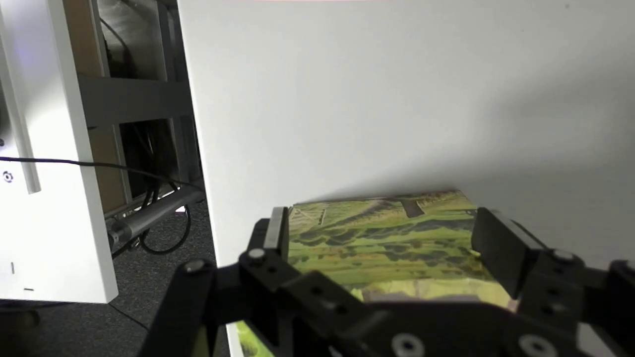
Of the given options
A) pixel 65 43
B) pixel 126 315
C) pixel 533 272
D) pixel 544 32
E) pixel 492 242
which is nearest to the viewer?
pixel 533 272

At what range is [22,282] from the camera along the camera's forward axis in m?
0.558

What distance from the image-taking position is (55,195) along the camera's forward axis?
1.671 ft

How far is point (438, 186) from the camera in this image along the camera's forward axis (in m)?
0.270

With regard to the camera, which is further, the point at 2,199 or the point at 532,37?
the point at 2,199

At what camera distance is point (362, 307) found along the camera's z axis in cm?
8.6

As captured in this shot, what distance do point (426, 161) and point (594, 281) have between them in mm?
161

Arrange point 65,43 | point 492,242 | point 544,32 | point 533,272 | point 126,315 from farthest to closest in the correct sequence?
1. point 126,315
2. point 65,43
3. point 544,32
4. point 492,242
5. point 533,272

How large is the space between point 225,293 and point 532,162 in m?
0.236

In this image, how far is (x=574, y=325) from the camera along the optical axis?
0.268ft

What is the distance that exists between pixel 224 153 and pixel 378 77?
0.132 metres

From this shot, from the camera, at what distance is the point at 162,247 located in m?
1.339

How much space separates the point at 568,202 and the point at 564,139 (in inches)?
1.80

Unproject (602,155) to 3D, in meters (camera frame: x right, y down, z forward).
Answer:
(0.195, -0.017, 0.249)

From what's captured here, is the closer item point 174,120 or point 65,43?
point 65,43

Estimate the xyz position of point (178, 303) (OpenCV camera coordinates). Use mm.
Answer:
(-36, 32, 93)

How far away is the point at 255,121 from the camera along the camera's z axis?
27.7cm

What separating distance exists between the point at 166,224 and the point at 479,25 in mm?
1270

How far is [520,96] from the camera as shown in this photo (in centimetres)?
24.6

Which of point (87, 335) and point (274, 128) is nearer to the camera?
point (274, 128)

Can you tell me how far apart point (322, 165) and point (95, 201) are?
0.403 metres

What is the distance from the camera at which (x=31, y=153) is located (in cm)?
50.5

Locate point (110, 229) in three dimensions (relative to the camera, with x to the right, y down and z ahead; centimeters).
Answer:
(-33.2, 8.1, 58.1)
